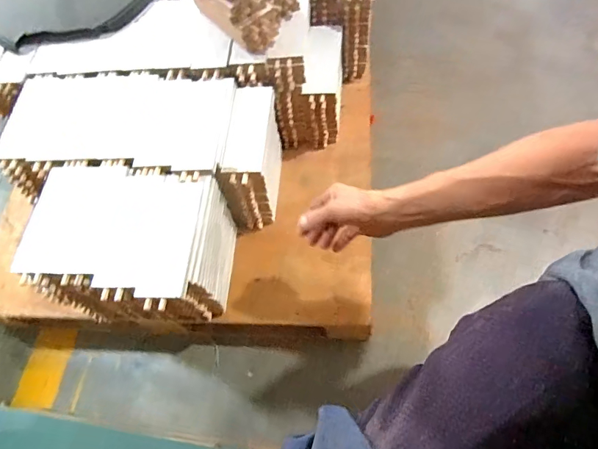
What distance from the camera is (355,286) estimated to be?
2.486ft

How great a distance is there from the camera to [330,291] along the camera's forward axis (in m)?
0.759

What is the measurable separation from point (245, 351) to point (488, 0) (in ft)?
4.043

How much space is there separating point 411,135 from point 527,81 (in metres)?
0.359

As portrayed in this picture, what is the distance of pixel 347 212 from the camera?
1.639ft

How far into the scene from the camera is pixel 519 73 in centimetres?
111.0

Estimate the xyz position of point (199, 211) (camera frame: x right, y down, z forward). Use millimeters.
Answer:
(-147, -19, 615)

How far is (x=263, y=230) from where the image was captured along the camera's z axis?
2.673 feet

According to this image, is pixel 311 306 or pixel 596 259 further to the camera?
pixel 311 306

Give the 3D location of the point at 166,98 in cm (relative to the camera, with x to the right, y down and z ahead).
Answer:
(-22.7, -21.4, 72.2)

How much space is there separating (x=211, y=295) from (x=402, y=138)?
0.651m

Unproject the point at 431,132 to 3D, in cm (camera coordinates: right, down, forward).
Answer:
(34.4, -23.6, 106.5)

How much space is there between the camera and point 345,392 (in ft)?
2.539

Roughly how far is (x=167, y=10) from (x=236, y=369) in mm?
722

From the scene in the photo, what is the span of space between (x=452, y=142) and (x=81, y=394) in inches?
40.56

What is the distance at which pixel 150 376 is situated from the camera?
34.02 inches

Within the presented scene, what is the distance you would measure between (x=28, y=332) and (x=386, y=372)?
2.513 ft

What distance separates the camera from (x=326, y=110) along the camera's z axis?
2.602 feet

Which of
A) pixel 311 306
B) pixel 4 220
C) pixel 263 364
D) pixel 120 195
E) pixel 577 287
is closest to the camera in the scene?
pixel 577 287

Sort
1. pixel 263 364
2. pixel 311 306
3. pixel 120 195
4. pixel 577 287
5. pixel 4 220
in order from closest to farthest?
pixel 577 287 → pixel 120 195 → pixel 311 306 → pixel 263 364 → pixel 4 220

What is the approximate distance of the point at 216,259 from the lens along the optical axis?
68.3 cm

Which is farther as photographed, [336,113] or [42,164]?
[336,113]

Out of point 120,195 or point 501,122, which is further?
point 501,122
